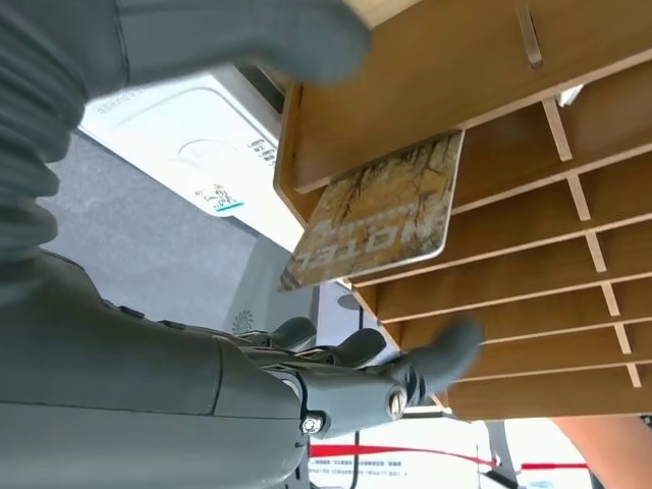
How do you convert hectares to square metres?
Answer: Multiply the number of hectares by 10,000 to get square metres.
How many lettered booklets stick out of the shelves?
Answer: Just one
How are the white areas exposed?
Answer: Very bright, partly overexposed
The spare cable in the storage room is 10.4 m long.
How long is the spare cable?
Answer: The spare cable is 10.4 m long.
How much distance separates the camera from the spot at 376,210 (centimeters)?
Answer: 13.3 centimetres
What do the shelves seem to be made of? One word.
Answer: Wood
